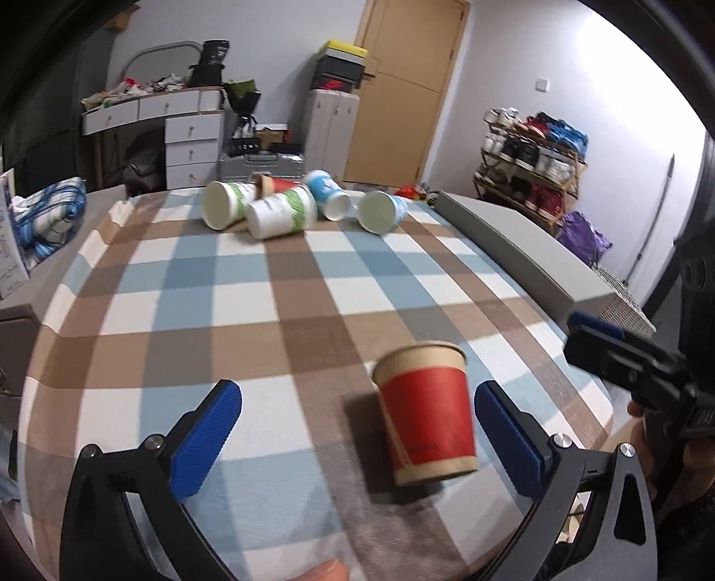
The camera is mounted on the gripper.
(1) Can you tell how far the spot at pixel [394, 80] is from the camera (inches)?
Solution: 64.6in
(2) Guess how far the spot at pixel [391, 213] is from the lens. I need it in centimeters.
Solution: 42.1cm
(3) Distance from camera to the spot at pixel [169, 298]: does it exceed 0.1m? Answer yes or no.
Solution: yes
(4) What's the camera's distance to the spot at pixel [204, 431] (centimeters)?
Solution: 7.5cm
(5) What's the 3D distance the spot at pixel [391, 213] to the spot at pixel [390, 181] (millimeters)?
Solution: 2108mm
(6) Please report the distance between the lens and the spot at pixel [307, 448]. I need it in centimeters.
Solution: 16.6cm
